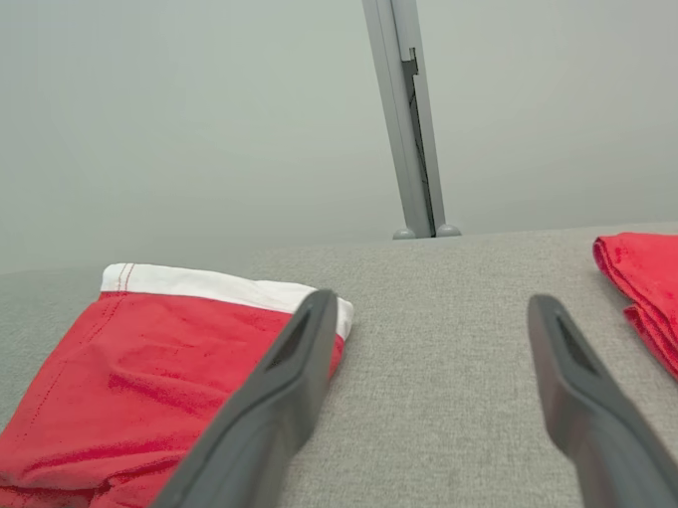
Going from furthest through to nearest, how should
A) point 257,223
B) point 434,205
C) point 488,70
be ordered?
1. point 257,223
2. point 434,205
3. point 488,70

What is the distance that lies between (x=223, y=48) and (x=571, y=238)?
1.846 feet

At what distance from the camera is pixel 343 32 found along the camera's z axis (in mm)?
670

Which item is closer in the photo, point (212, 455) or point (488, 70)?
point (212, 455)

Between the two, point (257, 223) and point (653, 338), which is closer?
point (653, 338)

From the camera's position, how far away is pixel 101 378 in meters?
0.275

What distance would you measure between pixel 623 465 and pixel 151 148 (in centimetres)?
88.9

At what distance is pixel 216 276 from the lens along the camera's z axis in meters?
0.325

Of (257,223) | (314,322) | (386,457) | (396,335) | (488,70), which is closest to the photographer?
(314,322)

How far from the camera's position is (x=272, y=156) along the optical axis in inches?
31.32

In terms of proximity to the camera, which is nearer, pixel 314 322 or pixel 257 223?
pixel 314 322

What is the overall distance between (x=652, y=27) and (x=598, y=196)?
0.739 ft

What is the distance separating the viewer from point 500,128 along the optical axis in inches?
26.04

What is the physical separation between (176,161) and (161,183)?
55 mm

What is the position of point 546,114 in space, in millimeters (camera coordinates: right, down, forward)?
(278, -191, 631)

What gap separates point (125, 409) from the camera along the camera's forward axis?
0.255 meters

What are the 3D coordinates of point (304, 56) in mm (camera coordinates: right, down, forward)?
(-45, -271, 704)

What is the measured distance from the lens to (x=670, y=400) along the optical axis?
21.4 centimetres

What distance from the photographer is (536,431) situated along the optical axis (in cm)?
22.0

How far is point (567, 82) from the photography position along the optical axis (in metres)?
0.602

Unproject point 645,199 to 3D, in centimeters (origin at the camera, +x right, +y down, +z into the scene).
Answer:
(43.6, -8.2, 63.4)

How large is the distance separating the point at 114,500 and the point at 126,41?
73.2 cm

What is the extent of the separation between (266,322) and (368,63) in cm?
49.2
